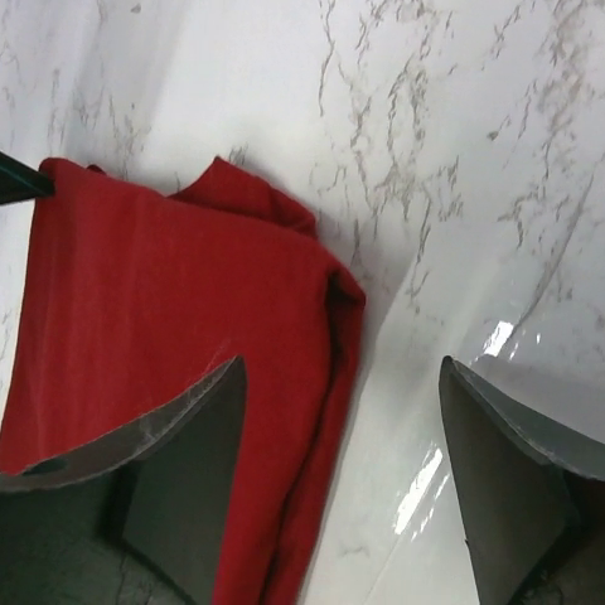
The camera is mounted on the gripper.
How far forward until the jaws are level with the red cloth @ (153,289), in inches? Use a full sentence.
Projected onto the approach axis, the distance from the fingertips to the red cloth comes to 2.9 inches.
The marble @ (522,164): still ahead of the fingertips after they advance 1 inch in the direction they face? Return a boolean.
True
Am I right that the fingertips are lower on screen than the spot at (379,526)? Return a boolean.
False.
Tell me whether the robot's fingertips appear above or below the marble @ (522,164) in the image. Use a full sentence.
In the image, the robot's fingertips are below the marble @ (522,164).
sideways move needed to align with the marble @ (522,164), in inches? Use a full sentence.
Measured sideways from the fingers, the position of the marble @ (522,164) is 2.2 inches right.
